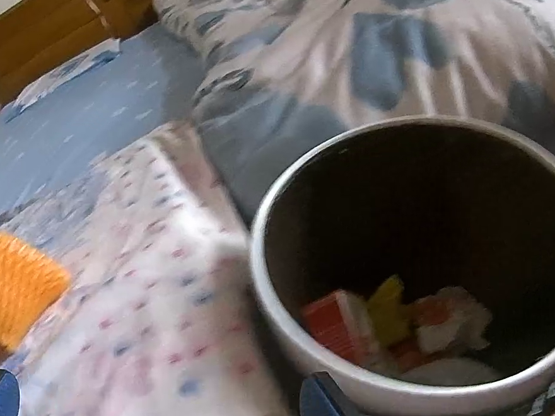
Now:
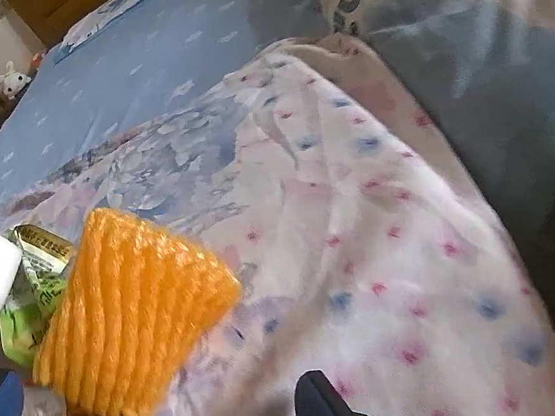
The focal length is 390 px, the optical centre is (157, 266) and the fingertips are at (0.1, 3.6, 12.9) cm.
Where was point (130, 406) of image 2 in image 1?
[3, 334]
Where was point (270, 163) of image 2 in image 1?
[109, 215]
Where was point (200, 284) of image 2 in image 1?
[49, 276]
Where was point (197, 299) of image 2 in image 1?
[46, 283]
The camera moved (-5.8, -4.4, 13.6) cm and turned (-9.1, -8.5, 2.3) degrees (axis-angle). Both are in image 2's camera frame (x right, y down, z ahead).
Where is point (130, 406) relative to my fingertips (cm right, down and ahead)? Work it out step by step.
Match in image 1: (3, 334)
Lens distortion: large, but it has little effect on this depth
With the camera's turn undone = (3, 334) rotated by (9.1, 8.5, -2.3) degrees = (70, 274)
Shift in y = 274 - 406 = -132 px
Pixels from centre = 274 - 266 = 8 px
Depth = (focal length * move down - pixels from centre * move ahead) / shift = (390 * (-4.4) - 8 * 13.6) / (-132) = (-1716 - 108.8) / (-132) = -1824.8 / (-132) = 13.8 cm
Right of the camera: about -1.0 cm
Down from the camera: about 5.2 cm
From the fingertips = (right, down, depth) - fingertips = (-1.0, 5.2, 13.8) - (0.1, 3.6, 12.9) = (-1.1, 1.6, 0.9) cm
Between the fingers? maybe
